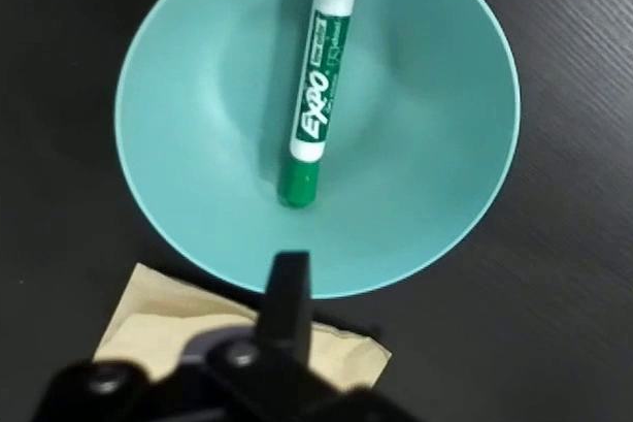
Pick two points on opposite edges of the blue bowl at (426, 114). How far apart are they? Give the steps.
Physical size ≈ 17.1 cm
Opposite edges: (118, 87), (517, 132)
Size in the image = √((517 − 118)² + (132 − 87)²) = 402 px
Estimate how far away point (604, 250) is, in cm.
46.7
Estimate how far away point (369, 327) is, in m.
0.470
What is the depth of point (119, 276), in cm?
42.0
